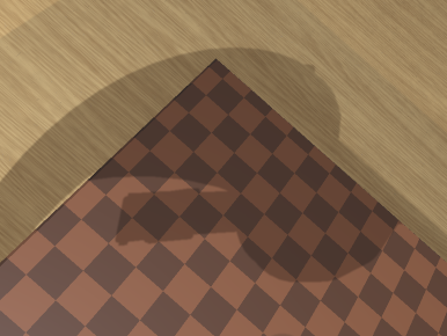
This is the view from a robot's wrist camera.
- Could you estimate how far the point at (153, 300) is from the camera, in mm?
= 261
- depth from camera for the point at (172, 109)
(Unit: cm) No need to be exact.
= 32
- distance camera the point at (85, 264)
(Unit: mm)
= 254
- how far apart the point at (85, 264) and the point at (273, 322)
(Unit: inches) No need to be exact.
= 5
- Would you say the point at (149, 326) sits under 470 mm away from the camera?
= Yes.
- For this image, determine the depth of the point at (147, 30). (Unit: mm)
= 1478
